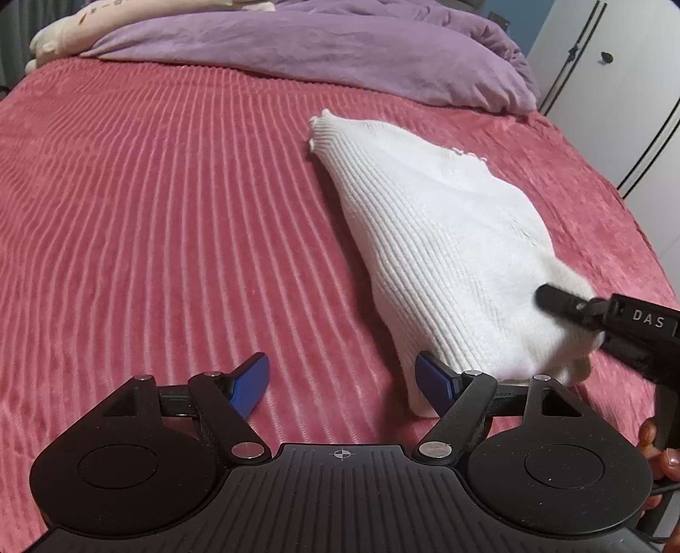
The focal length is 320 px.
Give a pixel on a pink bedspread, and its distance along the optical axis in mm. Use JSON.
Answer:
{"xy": [170, 213], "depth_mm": 220}

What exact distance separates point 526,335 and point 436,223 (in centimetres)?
8.8

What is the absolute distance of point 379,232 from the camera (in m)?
0.188

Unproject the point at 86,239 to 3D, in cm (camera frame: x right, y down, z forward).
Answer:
(-19.2, -3.2, 18.3)

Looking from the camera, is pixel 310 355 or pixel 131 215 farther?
pixel 131 215

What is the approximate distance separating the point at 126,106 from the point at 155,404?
42.4 centimetres

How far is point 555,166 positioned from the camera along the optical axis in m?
0.545

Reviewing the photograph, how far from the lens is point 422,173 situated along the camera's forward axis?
0.257 meters

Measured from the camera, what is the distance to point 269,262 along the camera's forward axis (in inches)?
8.47

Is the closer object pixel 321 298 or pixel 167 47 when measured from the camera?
pixel 321 298

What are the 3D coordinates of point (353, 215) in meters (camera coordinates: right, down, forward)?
(0.008, -0.044, 0.208)

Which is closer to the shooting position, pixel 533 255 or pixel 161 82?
pixel 533 255

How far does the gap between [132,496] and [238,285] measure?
0.165 metres

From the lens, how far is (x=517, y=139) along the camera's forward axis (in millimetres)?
569

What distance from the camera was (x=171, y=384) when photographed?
5.75 inches

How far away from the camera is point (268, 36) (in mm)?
410

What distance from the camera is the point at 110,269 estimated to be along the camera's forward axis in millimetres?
176

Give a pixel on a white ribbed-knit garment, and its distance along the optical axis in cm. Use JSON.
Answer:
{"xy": [442, 238], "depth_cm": 18.1}

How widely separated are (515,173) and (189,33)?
615 millimetres

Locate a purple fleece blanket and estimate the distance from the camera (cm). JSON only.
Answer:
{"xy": [340, 51], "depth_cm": 44.2}
